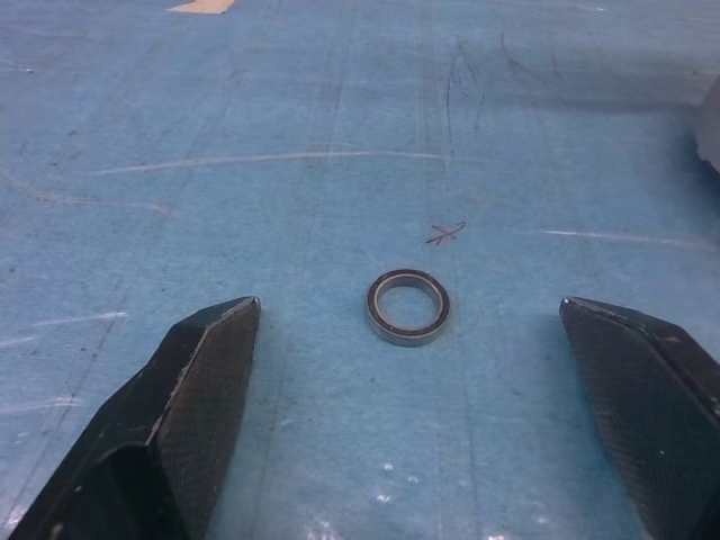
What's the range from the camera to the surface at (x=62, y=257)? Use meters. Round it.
0.12 m

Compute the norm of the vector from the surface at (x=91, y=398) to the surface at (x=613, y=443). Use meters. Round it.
0.11 m

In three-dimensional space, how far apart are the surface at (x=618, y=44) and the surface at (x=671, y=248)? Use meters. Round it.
0.14 m

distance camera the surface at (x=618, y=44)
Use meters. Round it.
0.22 m

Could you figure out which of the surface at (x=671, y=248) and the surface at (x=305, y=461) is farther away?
the surface at (x=671, y=248)

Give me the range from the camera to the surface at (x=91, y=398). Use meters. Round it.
0.10 m

